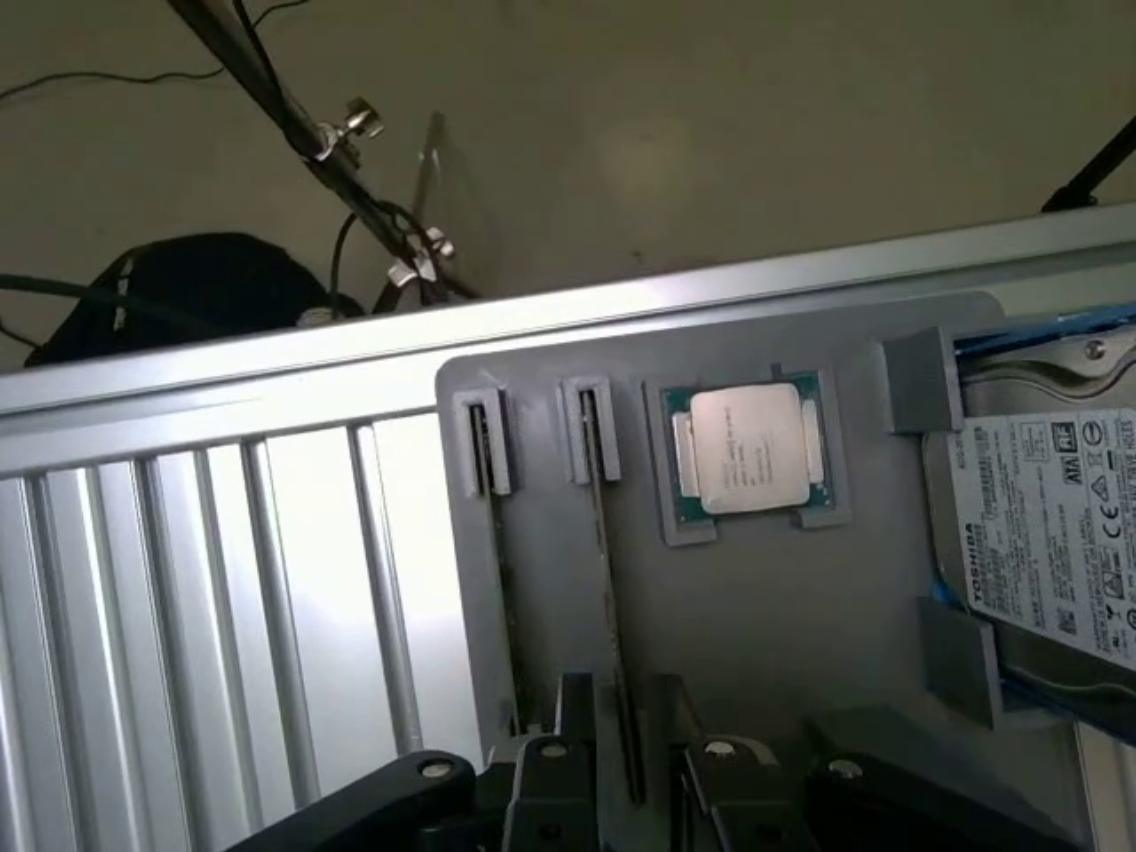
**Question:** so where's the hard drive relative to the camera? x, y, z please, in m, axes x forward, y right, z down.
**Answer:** (0.184, 0.128, 0.022)

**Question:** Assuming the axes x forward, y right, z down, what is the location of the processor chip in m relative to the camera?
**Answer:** (0.236, 0.061, 0.005)

